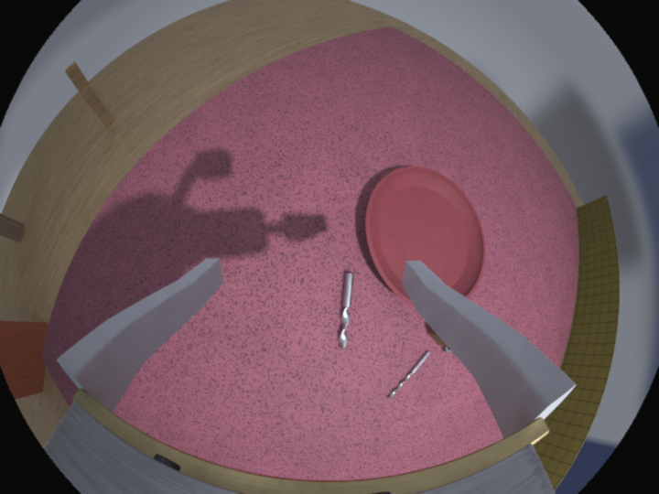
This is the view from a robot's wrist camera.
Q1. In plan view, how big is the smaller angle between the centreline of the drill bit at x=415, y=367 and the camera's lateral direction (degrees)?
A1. About 44°.

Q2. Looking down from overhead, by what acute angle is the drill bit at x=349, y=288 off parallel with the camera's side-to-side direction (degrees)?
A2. About 84°.

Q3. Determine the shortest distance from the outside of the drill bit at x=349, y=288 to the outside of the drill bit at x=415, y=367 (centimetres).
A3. About 8.7 centimetres.

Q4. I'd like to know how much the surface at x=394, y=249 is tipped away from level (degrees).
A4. About 0°.

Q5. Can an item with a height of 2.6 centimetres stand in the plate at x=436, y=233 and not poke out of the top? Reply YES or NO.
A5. NO.

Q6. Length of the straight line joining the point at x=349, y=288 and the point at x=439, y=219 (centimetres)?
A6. About 16.1 centimetres.

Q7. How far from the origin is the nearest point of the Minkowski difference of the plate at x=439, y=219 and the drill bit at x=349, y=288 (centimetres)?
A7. About 2.5 centimetres.

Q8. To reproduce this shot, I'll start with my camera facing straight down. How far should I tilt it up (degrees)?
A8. About 16°.

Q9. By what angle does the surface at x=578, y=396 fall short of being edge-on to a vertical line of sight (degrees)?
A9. About 0°.

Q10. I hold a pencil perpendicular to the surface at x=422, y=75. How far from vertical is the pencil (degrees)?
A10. About 0°.

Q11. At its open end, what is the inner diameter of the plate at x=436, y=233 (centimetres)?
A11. About 18.1 centimetres.

